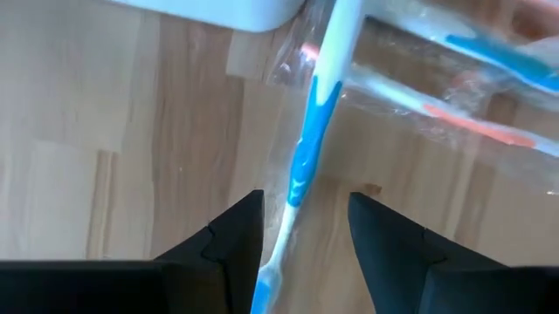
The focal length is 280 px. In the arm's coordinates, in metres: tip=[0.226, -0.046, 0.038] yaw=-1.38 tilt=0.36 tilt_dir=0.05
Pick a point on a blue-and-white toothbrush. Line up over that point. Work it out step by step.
Blue-and-white toothbrush: pixel (311, 149)
Where the gripper would land: (300, 199)
Error right in the picture ≈ 0.005 m
Error up in the picture ≈ 0.024 m
Picture right, in the arm's axes = (cos(yaw), sin(yaw)) = (cos(-1.38), sin(-1.38)) = (0.190, -0.982)
Picture up, in the arm's axes = (-sin(yaw), cos(yaw)) = (0.982, 0.190)
Move = error right × picture right + error up × picture up = 0.005 × (0.190, -0.982) + 0.024 × (0.982, 0.190) = (0.025, 0.000) m
Goal = tip + move = (0.226, -0.046) + (0.025, 0.000) = (0.251, -0.046) m
Distance to move = √(0.025² + 0.000²) = 0.025 m
Already lined up (within 0.02 m)? 0.025 ≥ 0.02, so no
